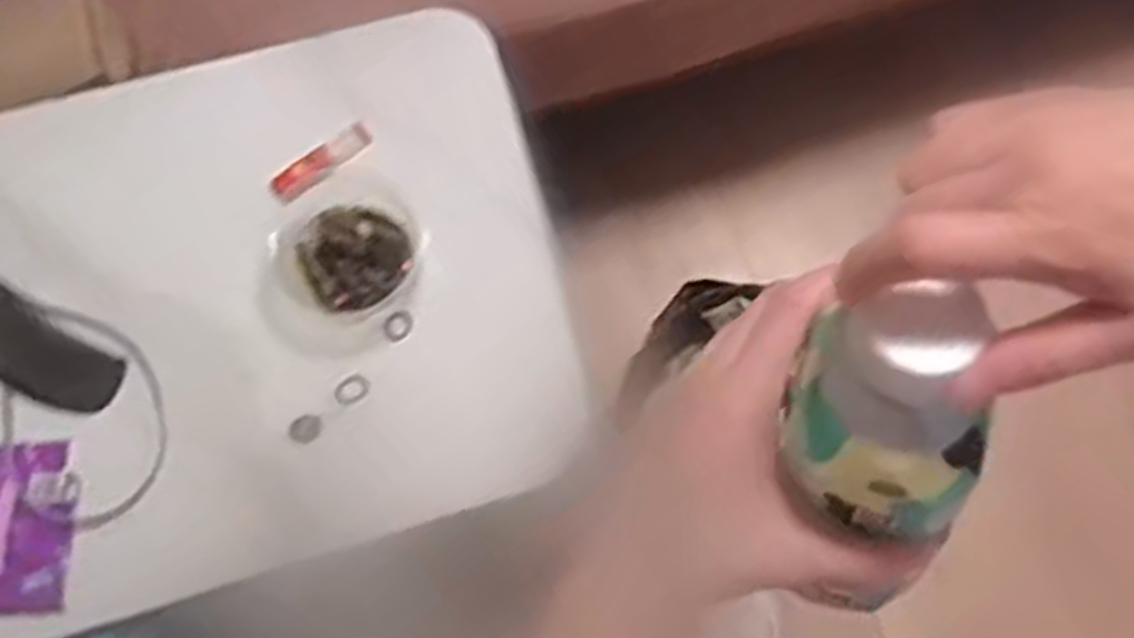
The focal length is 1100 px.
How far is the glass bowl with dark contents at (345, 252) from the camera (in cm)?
80.7
